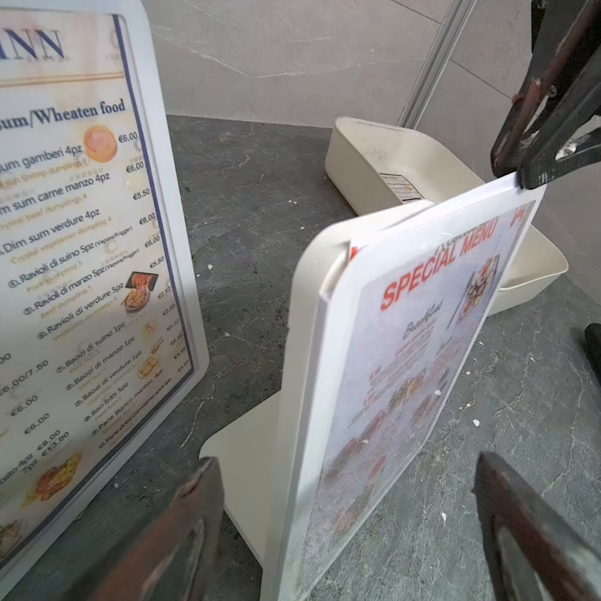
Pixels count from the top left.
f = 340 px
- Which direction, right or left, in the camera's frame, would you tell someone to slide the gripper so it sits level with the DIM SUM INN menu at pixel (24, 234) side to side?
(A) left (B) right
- A
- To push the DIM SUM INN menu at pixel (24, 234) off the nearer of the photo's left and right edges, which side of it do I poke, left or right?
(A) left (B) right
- B
